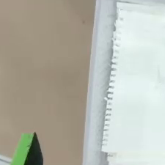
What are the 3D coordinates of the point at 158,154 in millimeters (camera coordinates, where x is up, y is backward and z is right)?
(-115, -400, 117)

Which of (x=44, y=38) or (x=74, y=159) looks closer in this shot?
(x=44, y=38)

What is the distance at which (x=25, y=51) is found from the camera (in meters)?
0.416

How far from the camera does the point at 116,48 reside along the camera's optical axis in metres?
0.358

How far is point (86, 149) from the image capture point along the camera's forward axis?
34.9 centimetres

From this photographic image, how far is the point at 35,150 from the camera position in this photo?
0.433 ft

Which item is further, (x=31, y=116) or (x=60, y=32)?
(x=31, y=116)

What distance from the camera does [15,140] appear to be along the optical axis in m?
0.481

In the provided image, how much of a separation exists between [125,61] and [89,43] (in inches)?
2.35

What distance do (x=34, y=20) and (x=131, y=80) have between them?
172mm

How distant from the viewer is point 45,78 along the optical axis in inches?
16.55

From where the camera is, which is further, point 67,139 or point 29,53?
point 67,139

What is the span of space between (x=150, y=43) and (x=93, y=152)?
175 millimetres

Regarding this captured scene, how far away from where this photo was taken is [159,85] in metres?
0.364

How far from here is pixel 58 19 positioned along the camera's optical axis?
0.383 m

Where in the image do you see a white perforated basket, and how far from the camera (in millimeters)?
(97, 113), 362 millimeters

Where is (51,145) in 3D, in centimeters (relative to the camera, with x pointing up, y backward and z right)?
(-11.0, -46.1, -5.8)

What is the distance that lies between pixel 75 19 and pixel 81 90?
0.107 meters
